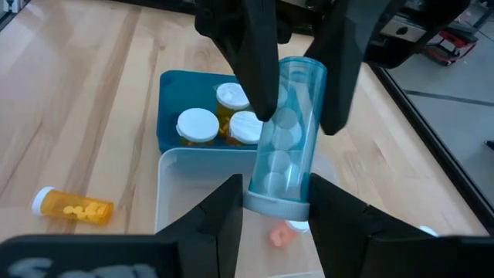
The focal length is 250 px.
Camera-to-slim teal bottle range? Tell me briefly.
Answer:
Around 8.9 cm.
Does the slim teal bottle measure less than 3.6 cm from side to side? Yes or no?
Answer:
Yes.
What would a ruler say the slim teal bottle is, lengthwise? Tell me briefly.
Answer:
Approximately 6.4 cm.
